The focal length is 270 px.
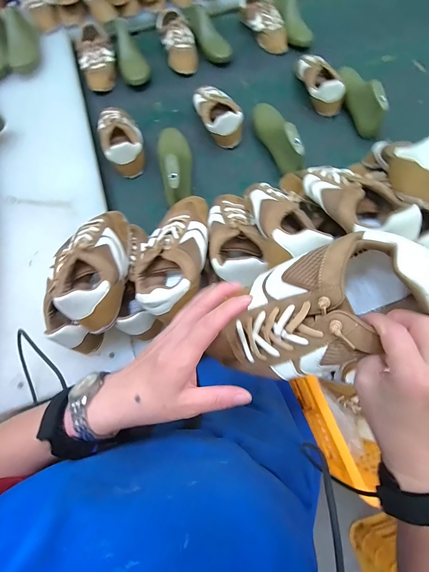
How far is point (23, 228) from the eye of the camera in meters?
0.556

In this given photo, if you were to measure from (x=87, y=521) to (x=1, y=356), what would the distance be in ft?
1.388

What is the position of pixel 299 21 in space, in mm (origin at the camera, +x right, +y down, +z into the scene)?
(269, -838, 860)

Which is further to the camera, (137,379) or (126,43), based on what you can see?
(126,43)

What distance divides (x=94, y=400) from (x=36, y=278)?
0.416m

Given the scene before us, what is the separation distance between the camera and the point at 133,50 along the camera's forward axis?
83.4cm

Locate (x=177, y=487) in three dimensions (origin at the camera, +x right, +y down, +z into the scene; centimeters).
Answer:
(-2.7, 15.0, 20.2)

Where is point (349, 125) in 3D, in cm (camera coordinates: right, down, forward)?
(36.2, -43.1, 73.0)

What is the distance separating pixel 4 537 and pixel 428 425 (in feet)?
0.926

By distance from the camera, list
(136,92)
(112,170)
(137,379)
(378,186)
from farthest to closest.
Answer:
(136,92)
(112,170)
(378,186)
(137,379)

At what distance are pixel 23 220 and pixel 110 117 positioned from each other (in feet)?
1.144

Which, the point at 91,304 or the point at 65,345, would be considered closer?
the point at 91,304

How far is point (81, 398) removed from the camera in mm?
229

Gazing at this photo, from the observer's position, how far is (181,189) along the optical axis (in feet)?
1.927

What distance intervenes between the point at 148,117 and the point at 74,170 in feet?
0.831

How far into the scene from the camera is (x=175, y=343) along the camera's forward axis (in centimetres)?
22.7

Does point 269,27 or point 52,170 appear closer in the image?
point 52,170

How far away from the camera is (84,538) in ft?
0.540

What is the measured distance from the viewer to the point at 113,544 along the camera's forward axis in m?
0.163

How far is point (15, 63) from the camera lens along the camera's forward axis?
0.771 metres

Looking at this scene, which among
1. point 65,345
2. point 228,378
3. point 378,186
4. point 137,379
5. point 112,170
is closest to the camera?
point 137,379

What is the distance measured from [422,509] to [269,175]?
2.164 ft

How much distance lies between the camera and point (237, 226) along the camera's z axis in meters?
0.420
